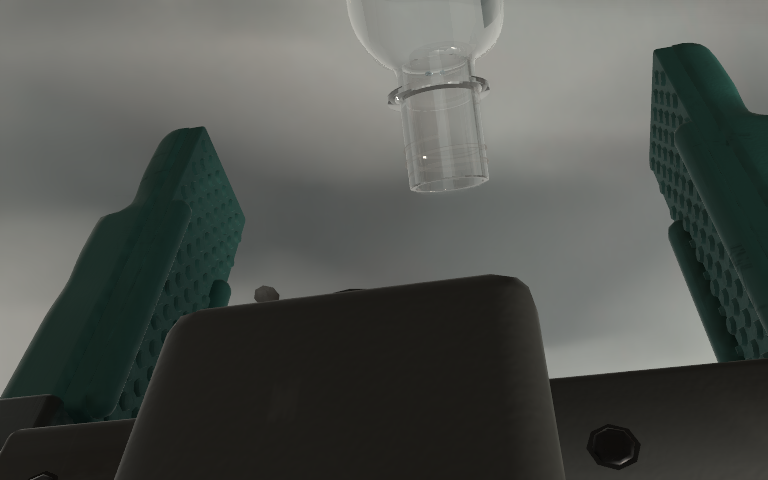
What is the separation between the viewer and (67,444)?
8.1 centimetres

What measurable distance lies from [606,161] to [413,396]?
446 millimetres

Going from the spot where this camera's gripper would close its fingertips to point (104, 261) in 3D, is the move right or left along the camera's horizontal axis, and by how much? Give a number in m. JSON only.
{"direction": "left", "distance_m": 0.059}

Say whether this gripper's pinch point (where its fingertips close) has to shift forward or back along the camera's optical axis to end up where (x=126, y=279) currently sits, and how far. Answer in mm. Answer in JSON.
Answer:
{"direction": "back", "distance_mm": 38}

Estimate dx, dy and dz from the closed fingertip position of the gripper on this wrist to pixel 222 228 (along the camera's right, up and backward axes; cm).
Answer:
(-4.6, -1.9, 0.0)

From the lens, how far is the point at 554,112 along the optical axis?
1.479 ft

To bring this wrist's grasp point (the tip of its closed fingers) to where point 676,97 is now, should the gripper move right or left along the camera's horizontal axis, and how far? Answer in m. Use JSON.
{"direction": "right", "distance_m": 0.043}

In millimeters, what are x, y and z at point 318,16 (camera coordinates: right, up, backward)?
(-36, 123, -385)

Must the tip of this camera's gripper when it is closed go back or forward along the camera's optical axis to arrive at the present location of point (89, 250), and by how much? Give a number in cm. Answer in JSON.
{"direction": "back", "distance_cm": 3.0}

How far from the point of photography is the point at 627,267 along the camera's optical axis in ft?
1.513

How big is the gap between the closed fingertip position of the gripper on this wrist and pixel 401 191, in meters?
0.237

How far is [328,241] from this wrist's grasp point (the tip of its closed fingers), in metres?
0.218

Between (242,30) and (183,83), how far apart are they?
0.044 metres

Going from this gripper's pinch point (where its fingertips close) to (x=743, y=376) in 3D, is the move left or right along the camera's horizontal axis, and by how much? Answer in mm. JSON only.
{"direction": "right", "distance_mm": 26}

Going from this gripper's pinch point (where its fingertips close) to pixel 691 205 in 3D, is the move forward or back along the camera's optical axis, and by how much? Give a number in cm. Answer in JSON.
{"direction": "back", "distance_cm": 3.0}

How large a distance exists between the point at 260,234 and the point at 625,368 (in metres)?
0.252

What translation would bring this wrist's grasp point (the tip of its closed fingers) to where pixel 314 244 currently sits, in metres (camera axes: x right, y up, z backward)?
(-0.046, -0.024, -0.210)

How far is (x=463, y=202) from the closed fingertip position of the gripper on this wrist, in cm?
25.7

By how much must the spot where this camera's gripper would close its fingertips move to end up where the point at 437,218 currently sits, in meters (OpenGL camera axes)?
(0.021, -0.009, -0.245)

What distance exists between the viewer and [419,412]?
0.047 m
